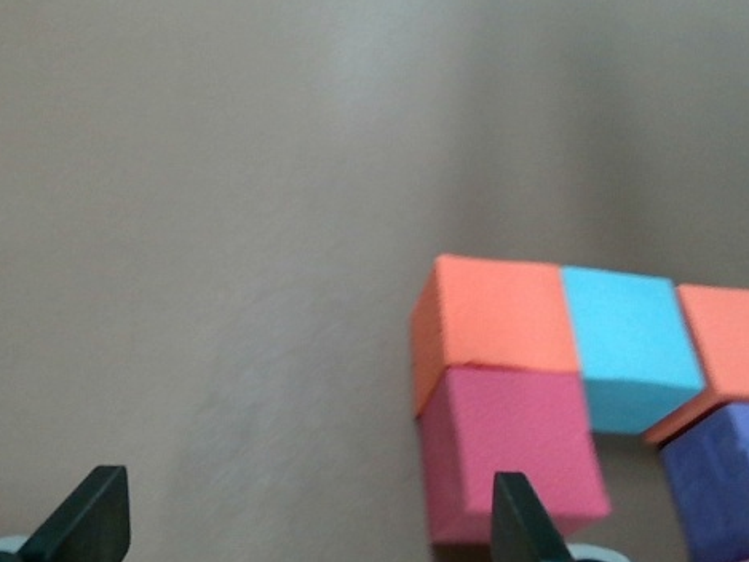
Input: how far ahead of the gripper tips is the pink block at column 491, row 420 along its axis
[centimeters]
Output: About 9.0 centimeters
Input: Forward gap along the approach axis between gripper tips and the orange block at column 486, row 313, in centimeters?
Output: About 12.3 centimeters
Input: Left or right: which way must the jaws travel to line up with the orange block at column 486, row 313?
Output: Right
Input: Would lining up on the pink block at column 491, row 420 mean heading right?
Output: Yep
